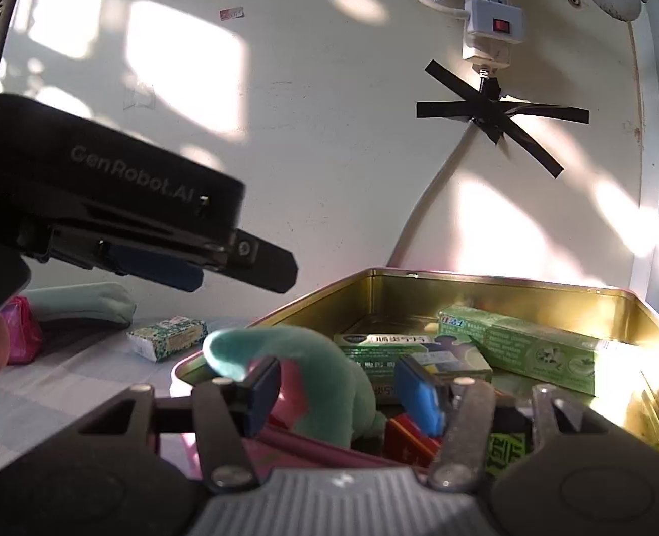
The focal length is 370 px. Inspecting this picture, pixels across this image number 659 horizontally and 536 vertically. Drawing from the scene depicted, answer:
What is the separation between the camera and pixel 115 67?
1.291 ft

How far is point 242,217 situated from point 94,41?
35.3 centimetres

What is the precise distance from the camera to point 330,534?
0.043 meters

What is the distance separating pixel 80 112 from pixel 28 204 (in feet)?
1.575

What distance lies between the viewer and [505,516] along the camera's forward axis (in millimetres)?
42

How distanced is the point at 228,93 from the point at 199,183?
373 millimetres

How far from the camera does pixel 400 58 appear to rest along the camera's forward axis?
37.6 cm

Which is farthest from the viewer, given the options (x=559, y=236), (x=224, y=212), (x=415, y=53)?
(x=559, y=236)

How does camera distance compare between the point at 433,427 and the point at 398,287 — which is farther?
the point at 398,287

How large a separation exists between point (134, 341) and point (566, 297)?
44.8 centimetres

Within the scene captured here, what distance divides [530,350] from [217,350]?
255 mm

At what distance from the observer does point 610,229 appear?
40.2cm

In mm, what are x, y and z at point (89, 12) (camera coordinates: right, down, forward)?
(-355, -375, 369)

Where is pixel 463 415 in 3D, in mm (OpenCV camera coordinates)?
(30, 33, 76)

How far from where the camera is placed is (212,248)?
96 millimetres

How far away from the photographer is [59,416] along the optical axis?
226mm

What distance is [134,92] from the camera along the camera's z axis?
402mm

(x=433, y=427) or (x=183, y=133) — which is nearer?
(x=433, y=427)

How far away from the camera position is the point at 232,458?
0.062m

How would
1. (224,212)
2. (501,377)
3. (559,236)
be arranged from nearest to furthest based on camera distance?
1. (224,212)
2. (501,377)
3. (559,236)

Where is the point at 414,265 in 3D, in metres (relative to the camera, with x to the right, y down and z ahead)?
(0.100, -0.003, 0.435)

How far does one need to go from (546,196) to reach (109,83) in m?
0.588

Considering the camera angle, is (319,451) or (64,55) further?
(64,55)
